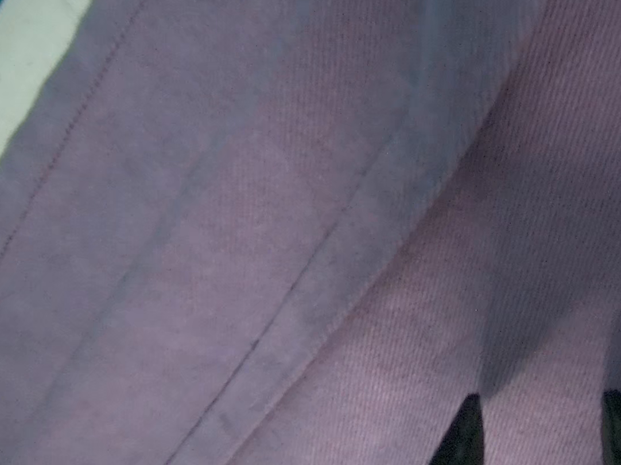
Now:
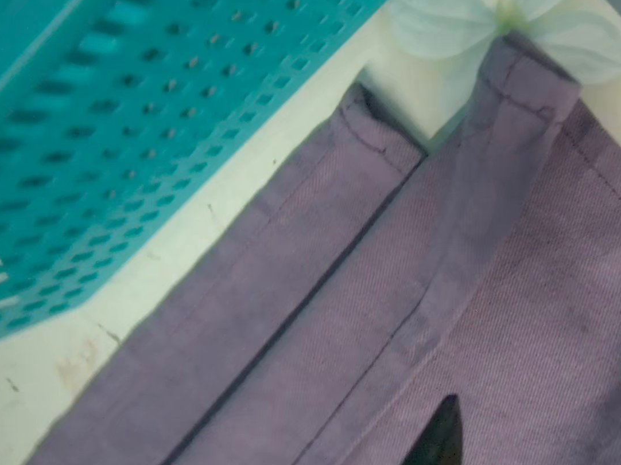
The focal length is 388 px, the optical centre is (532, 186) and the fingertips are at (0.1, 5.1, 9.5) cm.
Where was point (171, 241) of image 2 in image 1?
[9, 48]
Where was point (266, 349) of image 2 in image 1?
[174, 208]
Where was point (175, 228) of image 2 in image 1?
[12, 28]
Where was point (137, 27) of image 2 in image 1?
out of view
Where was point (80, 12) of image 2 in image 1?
out of view
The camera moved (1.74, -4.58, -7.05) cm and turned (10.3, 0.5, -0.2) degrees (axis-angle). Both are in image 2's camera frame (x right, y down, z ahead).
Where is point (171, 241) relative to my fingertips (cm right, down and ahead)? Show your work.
Same point in image 1: (9, 48)
Lens distortion: small
Without the rotation = (9, 48) rotated by (-10.3, -0.5, 0.2) degrees = (24, 120)
Shift in x = 24 - 171 = -147 px
Pixels from centre = 24 - 532 = -508 px
Depth = (focal length * move right - pixels from centre * move ahead) / shift = (388 * 1.74 - (-508) * (-7.05)) / (-147) = (675.12 - 3581.4) / (-147) = -2906.28 / (-147) = 19.8 cm
Right of the camera ≈ -18.6 cm
Down from the camera ≈ 2.6 cm
Offset = (right, down, depth) - fingertips = (-18.6, 2.6, 19.8) - (0.1, 5.1, 9.5) = (-18.7, -2.5, 10.3) cm
Is that point where the fingertips would close? no
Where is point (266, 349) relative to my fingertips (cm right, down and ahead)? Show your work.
Same point in image 1: (174, 208)
Lens distortion: small
Without the rotation = (174, 208) rotated by (-10.3, -0.5, 0.2) degrees = (158, 279)
Shift in x = 158 - 266 = -108 px
Pixels from centre = 158 - 532 = -374 px
Depth = (focal length * move right - pixels from centre * move ahead) / shift = (388 * 1.74 - (-374) * (-7.05)) / (-108) = (675.12 - 2636.7) / (-108) = -1961.58 / (-108) = 18.2 cm
Right of the camera ≈ -12.6 cm
Down from the camera ≈ 7.1 cm
Offset = (right, down, depth) - fingertips = (-12.6, 7.1, 18.2) - (0.1, 5.1, 9.5) = (-12.7, 2.0, 8.7) cm
Is that point where the fingertips would close? no
